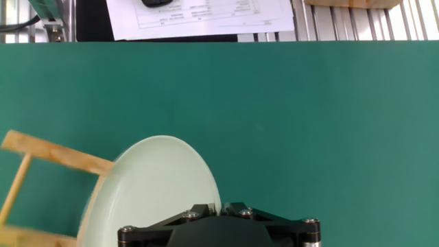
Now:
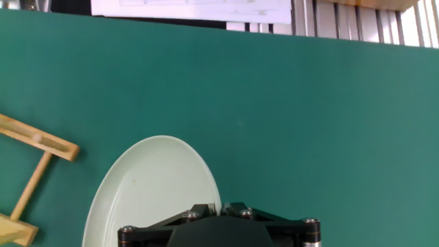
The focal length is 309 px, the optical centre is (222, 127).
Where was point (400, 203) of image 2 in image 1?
[400, 182]
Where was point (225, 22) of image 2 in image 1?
[236, 35]
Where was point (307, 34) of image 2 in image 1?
[309, 39]
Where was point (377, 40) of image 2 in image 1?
[371, 39]
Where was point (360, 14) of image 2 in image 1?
[354, 15]
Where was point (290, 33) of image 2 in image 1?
[294, 39]
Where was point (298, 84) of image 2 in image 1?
[306, 86]
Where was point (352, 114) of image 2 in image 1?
[354, 108]
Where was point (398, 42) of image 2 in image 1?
[389, 39]
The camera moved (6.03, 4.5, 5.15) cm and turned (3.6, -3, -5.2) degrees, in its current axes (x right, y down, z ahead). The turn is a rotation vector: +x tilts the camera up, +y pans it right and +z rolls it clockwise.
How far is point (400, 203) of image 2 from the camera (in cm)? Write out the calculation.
Same point in image 1: (400, 182)
Lens distortion: small
With the camera's turn undone = (400, 182) rotated by (-3.6, 3, 5.2) degrees = (418, 222)
Parallax in y = 222 - 203 = 19 px
Pixels from centre = 222 - 127 = 95 px
Depth = (focal length * move down - pixels from centre * move ahead) / parallax = (309 * 4.5 - 95 * 5.15) / 19 = (1390.5 - 489.25) / 19 = 901.25 / 19 = 47.4 cm
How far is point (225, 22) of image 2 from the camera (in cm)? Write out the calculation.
Same point in image 1: (236, 35)
Lens distortion: small
With the camera's turn undone = (236, 35) rotated by (-3.6, 3, 5.2) degrees = (259, 58)
Parallax in y = 58 - 22 = 36 px
Pixels from centre = 58 - 127 = -69 px
Depth = (focal length * move down - pixels from centre * move ahead) / parallax = (309 * 4.5 - (-69) * 5.15) / 36 = (1390.5 - (-355.35)) / 36 = 1745.85 / 36 = 48.5 cm
